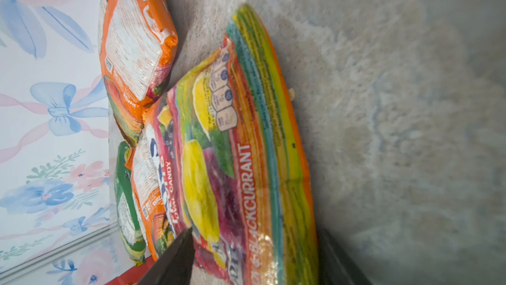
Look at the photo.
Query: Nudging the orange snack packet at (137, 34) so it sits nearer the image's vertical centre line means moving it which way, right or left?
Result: right
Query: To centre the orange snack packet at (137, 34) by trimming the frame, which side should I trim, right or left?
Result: right
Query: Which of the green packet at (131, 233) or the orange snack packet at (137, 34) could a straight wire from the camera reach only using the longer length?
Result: the green packet
